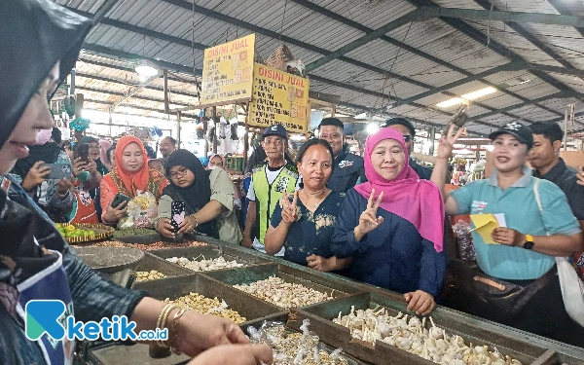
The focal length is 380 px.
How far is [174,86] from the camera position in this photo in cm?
1268

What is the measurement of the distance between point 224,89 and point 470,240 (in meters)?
3.60

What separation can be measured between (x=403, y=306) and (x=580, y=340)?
122 cm

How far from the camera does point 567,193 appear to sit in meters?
2.84

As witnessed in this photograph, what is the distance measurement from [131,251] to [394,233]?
58.3 inches

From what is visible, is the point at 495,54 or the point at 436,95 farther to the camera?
the point at 436,95

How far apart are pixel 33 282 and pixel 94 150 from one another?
17.9 feet

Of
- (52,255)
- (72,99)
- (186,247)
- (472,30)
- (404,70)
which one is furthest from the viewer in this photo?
(404,70)

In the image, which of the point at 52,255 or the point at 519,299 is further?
the point at 519,299

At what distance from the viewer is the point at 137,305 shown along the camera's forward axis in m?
1.08

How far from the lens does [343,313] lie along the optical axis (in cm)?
205

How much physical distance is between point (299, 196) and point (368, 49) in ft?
28.2

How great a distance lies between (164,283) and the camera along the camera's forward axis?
2.29 m

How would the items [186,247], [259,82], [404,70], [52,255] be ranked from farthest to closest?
1. [404,70]
2. [259,82]
3. [186,247]
4. [52,255]

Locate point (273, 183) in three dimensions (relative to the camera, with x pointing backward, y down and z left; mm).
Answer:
(-3803, 10, 189)

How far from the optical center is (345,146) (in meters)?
5.28

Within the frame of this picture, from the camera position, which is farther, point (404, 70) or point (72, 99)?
point (404, 70)

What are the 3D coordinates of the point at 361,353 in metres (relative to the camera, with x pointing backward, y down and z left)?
(-1.55, 0.70, -0.28)

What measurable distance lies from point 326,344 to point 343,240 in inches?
30.2

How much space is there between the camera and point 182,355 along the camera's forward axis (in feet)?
4.82

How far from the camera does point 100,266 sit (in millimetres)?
1549

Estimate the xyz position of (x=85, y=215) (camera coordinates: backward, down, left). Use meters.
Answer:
(-4.08, 0.35, 2.21)

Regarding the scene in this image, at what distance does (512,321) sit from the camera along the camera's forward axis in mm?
2326
